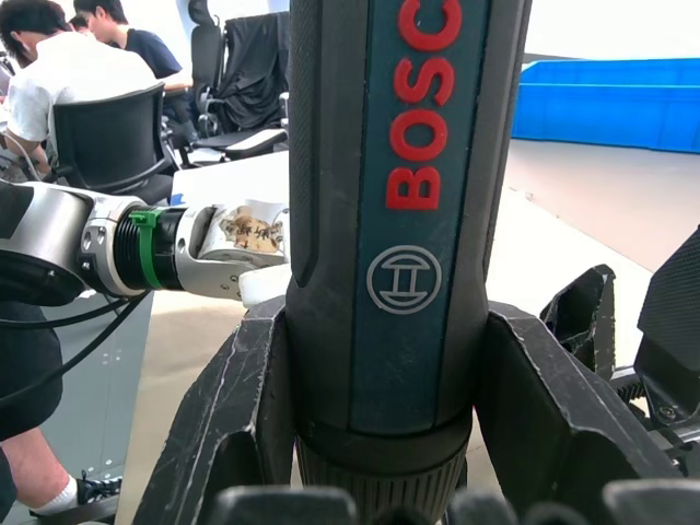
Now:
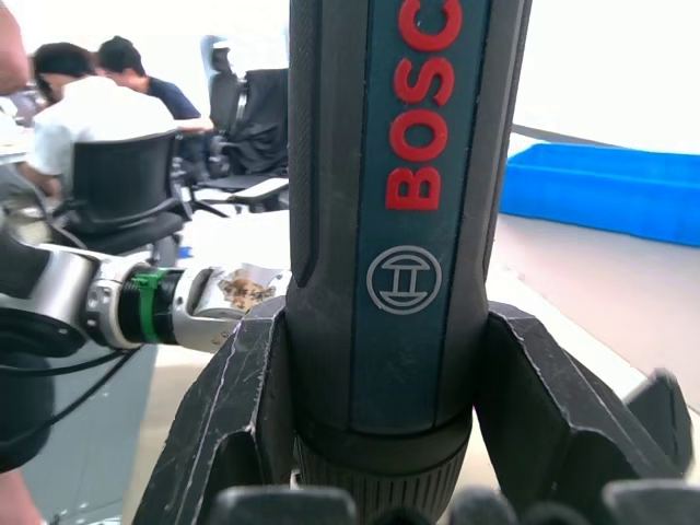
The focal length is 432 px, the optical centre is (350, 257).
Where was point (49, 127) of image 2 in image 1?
[26, 90]
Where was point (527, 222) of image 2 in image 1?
[535, 145]
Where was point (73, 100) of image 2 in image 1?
[49, 59]
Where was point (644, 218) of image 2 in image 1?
[661, 129]
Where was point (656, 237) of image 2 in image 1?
[674, 150]
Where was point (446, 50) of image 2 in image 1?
on the gripper
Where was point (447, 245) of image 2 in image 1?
on the gripper
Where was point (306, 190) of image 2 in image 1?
on the gripper
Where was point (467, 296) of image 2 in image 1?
on the gripper
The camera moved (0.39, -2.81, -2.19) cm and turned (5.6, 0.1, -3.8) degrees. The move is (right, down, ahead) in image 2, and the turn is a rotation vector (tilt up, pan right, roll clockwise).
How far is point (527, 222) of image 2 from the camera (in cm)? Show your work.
In image 1: (535, 145)
Lens distortion: small
Without the rotation = (535, 145) rotated by (-5.6, -0.1, 3.8) degrees = (536, 201)
Shift in y = 201 - 222 = -21 px
Pixels from centre = 201 - 257 = -56 px
Depth = (focal length * move down - pixels from centre * move ahead) / shift = (432 * (-2.81) - (-56) * (-2.19)) / (-21) = (-1213.92 - 122.64) / (-21) = -1336.56 / (-21) = 63.6 cm
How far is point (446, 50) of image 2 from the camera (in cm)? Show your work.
In image 1: it moves with the camera, so can't triangulate
Depth: about 5.7 cm
